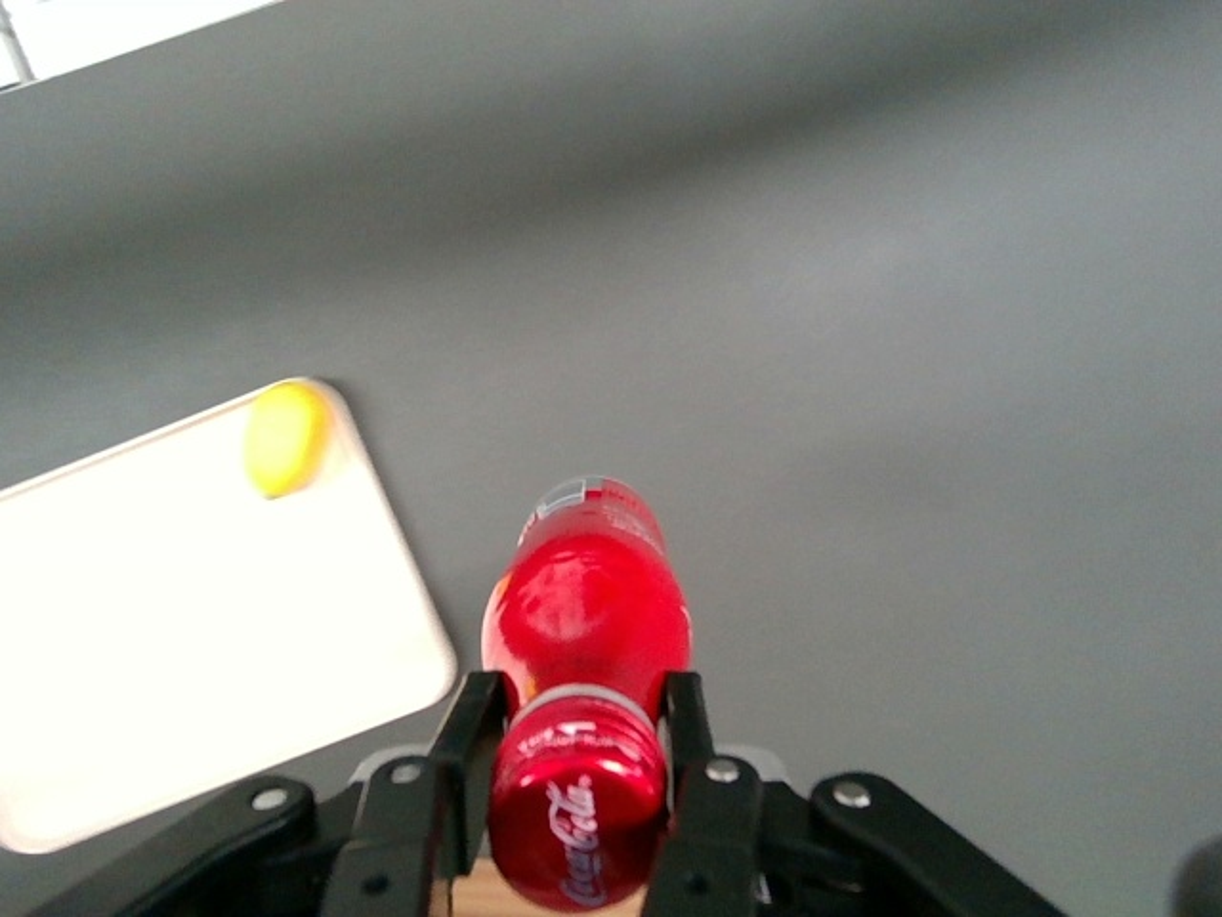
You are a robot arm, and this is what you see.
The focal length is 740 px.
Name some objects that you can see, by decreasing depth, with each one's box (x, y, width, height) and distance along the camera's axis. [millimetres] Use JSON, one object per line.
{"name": "white tray", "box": [0, 380, 454, 472], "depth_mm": 540}
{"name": "yellow oval object", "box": [244, 380, 88, 119], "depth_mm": 480}

